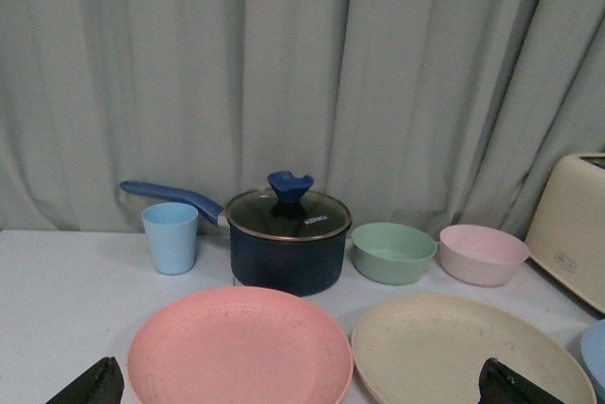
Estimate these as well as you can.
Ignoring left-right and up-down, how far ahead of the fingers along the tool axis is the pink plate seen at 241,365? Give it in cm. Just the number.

27.3

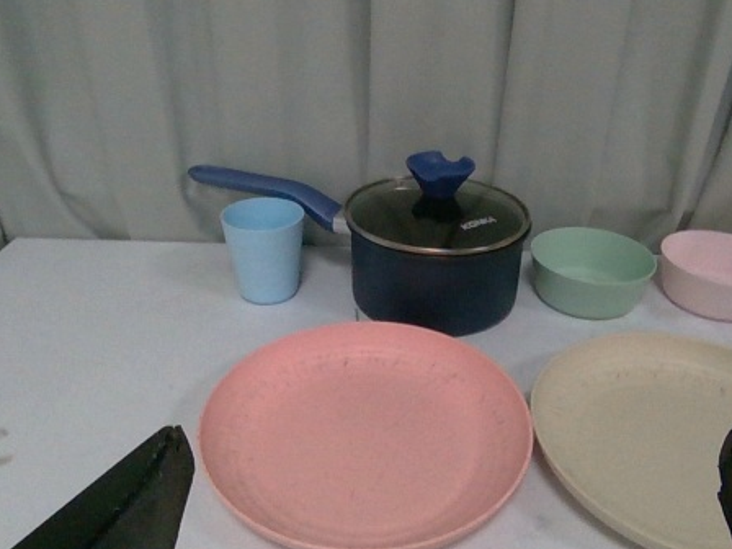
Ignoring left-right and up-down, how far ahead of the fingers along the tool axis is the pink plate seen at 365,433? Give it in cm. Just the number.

27.8

